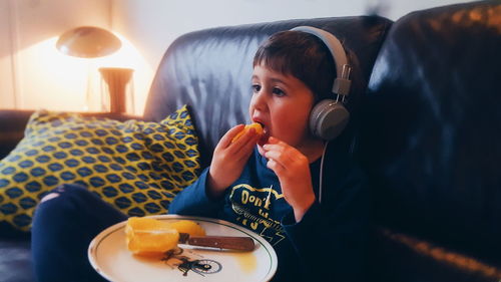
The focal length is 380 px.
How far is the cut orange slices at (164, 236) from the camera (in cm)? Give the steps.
Edge pixels: (125, 234), (204, 234)
Actual size parallel to the image plane ≈ 13.4 cm
Size in the image = 204 − 125 = 79 px
Depth = focal length × actual size ÷ size in the image = 380 × 13.4 ÷ 79 = 64.5 cm
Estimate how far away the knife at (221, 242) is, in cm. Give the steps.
Edge pixels: (178, 240), (254, 245)
Actual size parallel to the image plane ≈ 13.8 cm
Size in the image = √((254 − 178)² + (245 − 240)²) = 76 px
Depth = focal length × actual size ÷ size in the image = 380 × 13.8 ÷ 76 = 69.0 cm
